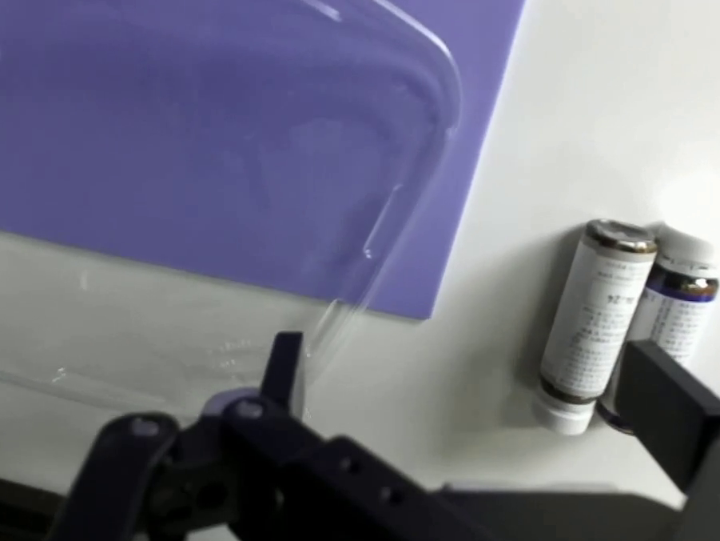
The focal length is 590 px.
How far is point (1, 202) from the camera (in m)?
0.218
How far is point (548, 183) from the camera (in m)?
0.201
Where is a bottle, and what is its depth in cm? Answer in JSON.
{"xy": [616, 253], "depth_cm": 18.5}
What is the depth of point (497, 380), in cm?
23.5
